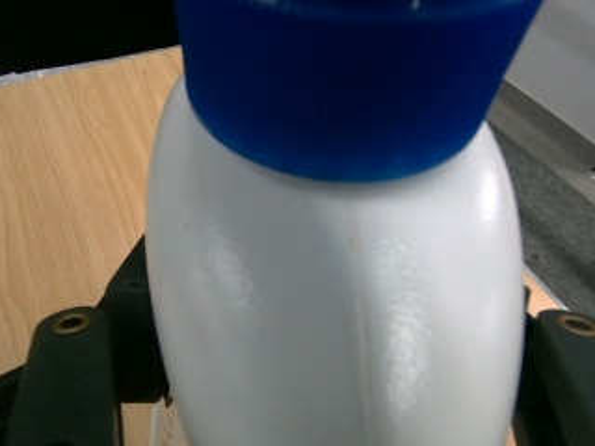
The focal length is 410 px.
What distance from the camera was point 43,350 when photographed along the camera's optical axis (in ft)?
0.195

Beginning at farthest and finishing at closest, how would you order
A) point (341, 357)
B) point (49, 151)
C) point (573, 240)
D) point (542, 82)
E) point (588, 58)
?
point (542, 82)
point (588, 58)
point (573, 240)
point (49, 151)
point (341, 357)

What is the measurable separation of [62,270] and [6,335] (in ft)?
0.185

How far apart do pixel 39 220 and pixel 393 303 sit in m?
0.340

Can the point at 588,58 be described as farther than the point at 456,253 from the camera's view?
Yes

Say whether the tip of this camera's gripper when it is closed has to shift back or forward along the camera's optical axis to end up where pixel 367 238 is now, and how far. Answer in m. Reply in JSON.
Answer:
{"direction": "back", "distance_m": 0.053}

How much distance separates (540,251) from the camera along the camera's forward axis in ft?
3.680

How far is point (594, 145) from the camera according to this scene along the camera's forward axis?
1.303 meters

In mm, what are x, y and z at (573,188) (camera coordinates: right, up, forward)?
(816, 103, 1277)

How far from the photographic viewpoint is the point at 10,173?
334 mm

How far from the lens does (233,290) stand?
0.058 m

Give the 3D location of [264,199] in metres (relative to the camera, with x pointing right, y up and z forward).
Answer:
(-0.005, 0.004, 0.061)

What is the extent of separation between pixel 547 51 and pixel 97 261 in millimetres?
1482

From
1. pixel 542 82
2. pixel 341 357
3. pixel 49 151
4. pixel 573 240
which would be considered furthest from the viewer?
pixel 542 82

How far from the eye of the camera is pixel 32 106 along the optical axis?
15.18 inches

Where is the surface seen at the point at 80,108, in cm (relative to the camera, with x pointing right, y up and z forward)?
(-22.2, 11.7, 39.3)

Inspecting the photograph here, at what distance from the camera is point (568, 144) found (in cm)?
135.2

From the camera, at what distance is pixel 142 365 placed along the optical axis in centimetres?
7.3

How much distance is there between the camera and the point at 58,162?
34.9 cm

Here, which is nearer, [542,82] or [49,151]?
[49,151]

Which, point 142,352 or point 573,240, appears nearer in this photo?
point 142,352

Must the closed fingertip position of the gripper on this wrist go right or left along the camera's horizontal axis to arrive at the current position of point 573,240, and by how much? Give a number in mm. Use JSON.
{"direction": "right", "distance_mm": 742}

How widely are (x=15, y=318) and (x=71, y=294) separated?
39 millimetres

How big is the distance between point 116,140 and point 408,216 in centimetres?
37.5

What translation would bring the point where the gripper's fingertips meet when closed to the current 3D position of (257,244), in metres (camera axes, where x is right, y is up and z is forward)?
(-0.004, 0.003, -0.053)

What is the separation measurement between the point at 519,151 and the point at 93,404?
1.503 metres

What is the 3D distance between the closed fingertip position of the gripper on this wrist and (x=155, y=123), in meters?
0.335
